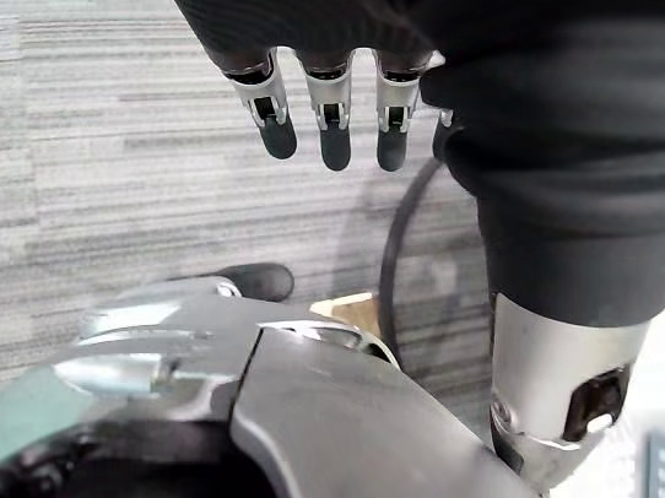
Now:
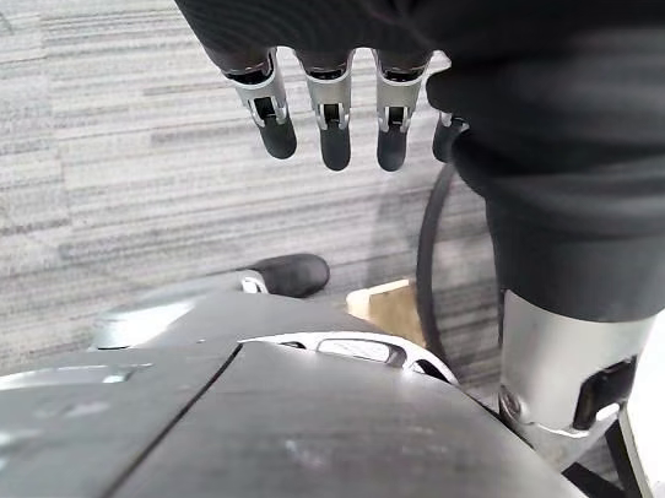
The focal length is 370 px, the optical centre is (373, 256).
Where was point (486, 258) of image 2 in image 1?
[448, 274]
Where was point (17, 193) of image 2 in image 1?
out of view
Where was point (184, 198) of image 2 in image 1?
[154, 203]
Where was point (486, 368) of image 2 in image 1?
[441, 382]
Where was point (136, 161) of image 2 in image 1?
[108, 165]
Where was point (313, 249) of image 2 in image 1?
[280, 259]
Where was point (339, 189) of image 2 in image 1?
[308, 202]
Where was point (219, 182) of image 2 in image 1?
[189, 189]
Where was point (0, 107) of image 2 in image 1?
out of view
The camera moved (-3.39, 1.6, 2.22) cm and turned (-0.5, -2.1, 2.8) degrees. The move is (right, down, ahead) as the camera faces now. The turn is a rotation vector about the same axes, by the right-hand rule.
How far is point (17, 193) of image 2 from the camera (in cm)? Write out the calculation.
In image 1: out of view, so can't triangulate
Depth by eye ≈ 50.0 cm
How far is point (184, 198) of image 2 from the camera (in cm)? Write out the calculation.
In image 1: (154, 203)
Lens distortion: small
With the camera's turn undone = (154, 203) rotated by (0.5, 2.1, -2.8) degrees = (169, 211)
Disparity in x = 169 - 184 = -15 px
Pixels from centre = 169 - 373 = -204 px
Depth = (focal length · move right - pixels from centre · move ahead) / disparity = (370 · (-3.39) - (-204) · 2.22) / (-15) = (-1254.3 - (-452.88)) / (-15) = -801.42 / (-15) = 53.4 cm
